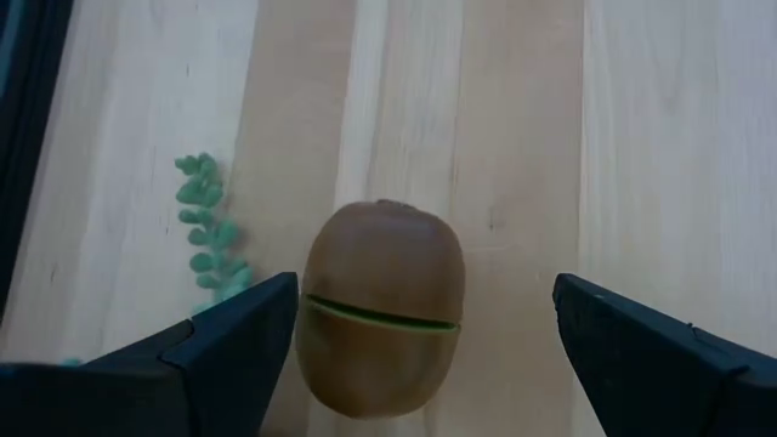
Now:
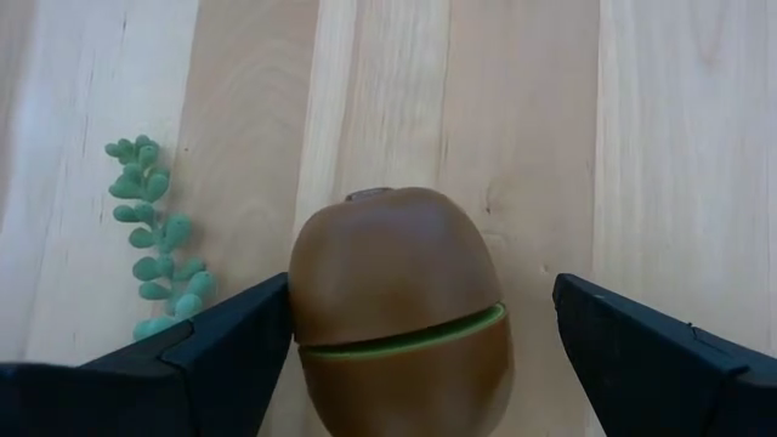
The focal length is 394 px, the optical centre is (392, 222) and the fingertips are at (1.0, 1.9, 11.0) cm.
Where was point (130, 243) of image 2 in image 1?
[189, 241]
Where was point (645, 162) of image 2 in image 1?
[620, 188]
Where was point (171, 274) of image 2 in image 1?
[221, 268]
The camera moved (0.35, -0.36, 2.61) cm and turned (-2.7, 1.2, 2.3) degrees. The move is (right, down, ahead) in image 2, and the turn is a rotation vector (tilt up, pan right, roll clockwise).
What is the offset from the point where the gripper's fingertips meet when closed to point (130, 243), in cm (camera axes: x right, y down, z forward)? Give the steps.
In image 1: (189, 241)
Lens distortion: small
Without the rotation = (189, 241) rotated by (2.7, -1.2, -2.3) degrees = (179, 231)
Parallax in x = 179 - 130 = 49 px
Pixels from centre = 179 - 392 = -213 px
Depth = (focal length * move right - pixels from centre * move ahead) / parallax = (394 * 0.35 - (-213) * 2.61) / 49 = (137.9 - (-555.93)) / 49 = 693.83 / 49 = 14.2 cm
Right of the camera = (x - centre x) * depth / focal length = (130 - 392) * 14.2 / 394 = -9.4 cm
Down from the camera = (y - centre y) * depth / focal length = (243 - 222) * 14.2 / 394 = 0.8 cm
Offset = (right, down, depth) - fingertips = (-9.4, 0.8, 14.2) - (1.0, 1.9, 11.0) = (-10.4, -1.1, 3.2) cm
Would the fingertips close on that exact spot? no
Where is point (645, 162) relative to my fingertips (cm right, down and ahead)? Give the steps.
In image 1: (620, 188)
Lens distortion: small
Without the rotation = (620, 188) rotated by (2.7, -1.2, -2.3) degrees = (608, 161)
Parallax in x = 608 - 645 = -37 px
Pixels from centre = 608 - 392 = 216 px
Depth = (focal length * move right - pixels from centre * move ahead) / parallax = (394 * 0.35 - 216 * 2.61) / (-37) = (137.9 - 563.76) / (-37) = -425.86 / (-37) = 11.5 cm
Right of the camera = (x - centre x) * depth / focal length = (645 - 392) * 11.5 / 394 = 7.4 cm
Down from the camera = (y - centre y) * depth / focal length = (162 - 222) * 11.5 / 394 = -1.8 cm
Offset = (right, down, depth) - fingertips = (7.4, -1.8, 11.5) - (1.0, 1.9, 11.0) = (6.4, -3.7, 0.5) cm
Would the fingertips close on that exact spot? no
